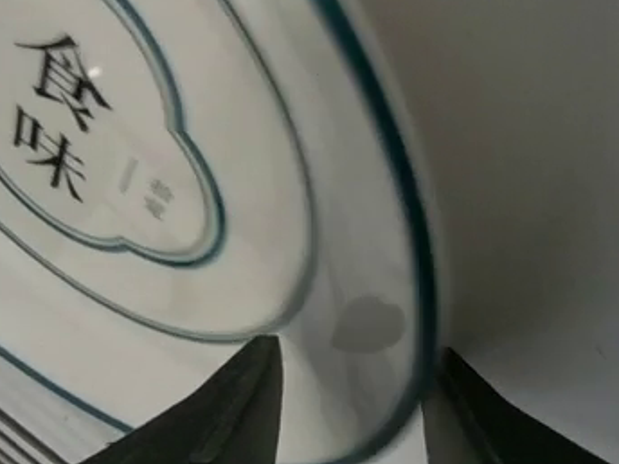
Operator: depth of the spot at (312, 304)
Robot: The camera is 5.9 inches from the spot at (312, 304).
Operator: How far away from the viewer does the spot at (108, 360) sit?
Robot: Its depth is about 9.0 inches.
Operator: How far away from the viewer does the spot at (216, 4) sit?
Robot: 4.4 inches or so.
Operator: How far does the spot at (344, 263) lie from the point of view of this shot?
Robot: That's 5.3 inches.
